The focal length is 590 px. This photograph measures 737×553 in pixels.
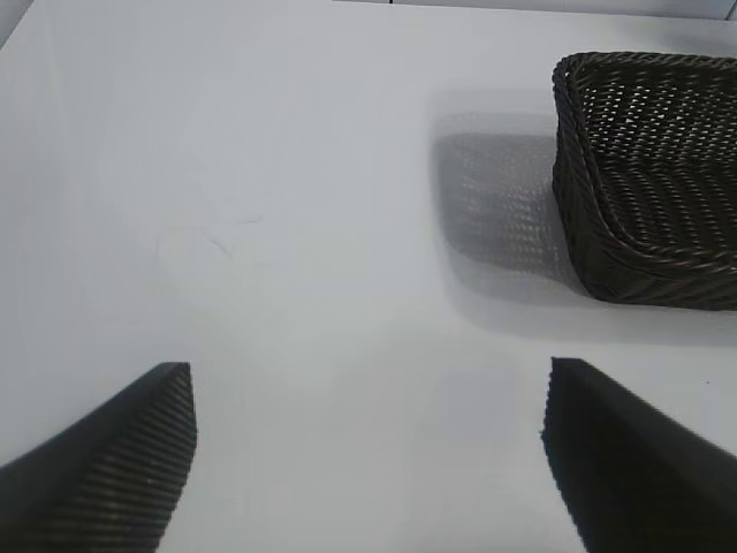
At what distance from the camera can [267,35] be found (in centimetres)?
61.2

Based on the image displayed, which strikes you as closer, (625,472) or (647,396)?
(625,472)

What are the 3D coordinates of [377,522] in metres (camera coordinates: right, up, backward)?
(0.001, -0.144, -0.331)

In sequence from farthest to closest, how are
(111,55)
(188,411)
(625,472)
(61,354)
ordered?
(111,55) > (61,354) > (188,411) > (625,472)

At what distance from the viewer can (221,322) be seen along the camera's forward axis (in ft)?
1.311

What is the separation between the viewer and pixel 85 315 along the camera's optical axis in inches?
15.57

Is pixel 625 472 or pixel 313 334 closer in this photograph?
pixel 625 472

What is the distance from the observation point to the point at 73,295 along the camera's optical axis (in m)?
0.403

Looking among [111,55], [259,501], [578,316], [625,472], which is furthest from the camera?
[111,55]

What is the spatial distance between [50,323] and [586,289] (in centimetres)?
37.0

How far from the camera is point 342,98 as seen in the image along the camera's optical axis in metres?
0.557

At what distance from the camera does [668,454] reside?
84mm

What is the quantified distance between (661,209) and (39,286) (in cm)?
46.3

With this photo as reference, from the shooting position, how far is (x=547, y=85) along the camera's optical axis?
0.595 m

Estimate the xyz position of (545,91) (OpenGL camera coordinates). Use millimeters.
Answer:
(167, 168, -587)

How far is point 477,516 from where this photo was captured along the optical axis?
33.7cm

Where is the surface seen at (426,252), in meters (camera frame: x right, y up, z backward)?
(0.039, 0.007, -0.450)

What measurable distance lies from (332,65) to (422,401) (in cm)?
36.0

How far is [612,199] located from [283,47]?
348 mm

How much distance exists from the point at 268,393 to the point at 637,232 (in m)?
0.300

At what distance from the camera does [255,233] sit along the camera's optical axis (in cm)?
44.9

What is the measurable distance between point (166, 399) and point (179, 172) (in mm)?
408

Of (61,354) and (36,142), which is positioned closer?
(61,354)
